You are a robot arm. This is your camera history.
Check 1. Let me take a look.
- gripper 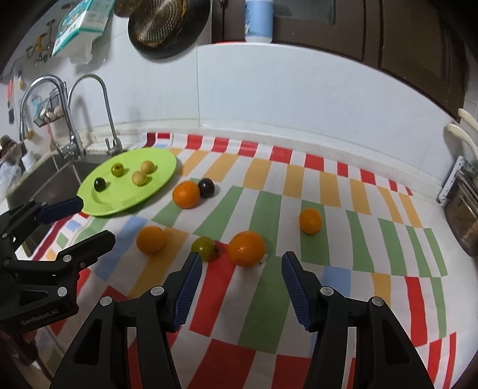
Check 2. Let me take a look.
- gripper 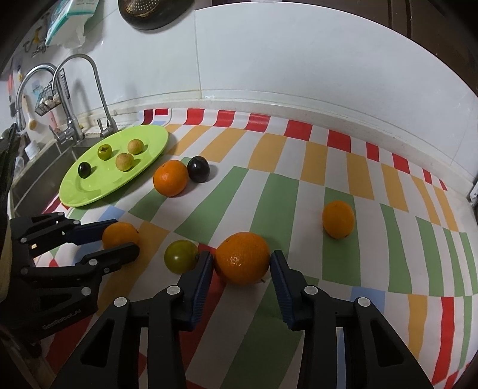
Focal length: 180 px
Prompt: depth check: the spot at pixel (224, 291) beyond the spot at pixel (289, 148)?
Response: No.

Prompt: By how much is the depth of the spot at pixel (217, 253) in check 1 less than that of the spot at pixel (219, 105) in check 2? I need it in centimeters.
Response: 11.2

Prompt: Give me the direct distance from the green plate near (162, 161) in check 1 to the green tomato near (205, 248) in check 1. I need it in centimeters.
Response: 23.7

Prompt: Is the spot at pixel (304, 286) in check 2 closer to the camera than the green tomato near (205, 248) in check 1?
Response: Yes.

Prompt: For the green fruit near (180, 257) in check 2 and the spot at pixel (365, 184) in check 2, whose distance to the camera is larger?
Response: spot at pixel (365, 184) in check 2

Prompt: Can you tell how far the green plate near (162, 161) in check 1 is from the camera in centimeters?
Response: 34.3

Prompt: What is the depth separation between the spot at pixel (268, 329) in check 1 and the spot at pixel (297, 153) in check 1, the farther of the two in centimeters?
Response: 23.6

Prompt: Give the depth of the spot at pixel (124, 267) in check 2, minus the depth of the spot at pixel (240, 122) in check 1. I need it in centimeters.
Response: -25.2

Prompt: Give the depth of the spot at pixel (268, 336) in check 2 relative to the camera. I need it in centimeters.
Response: 10.5

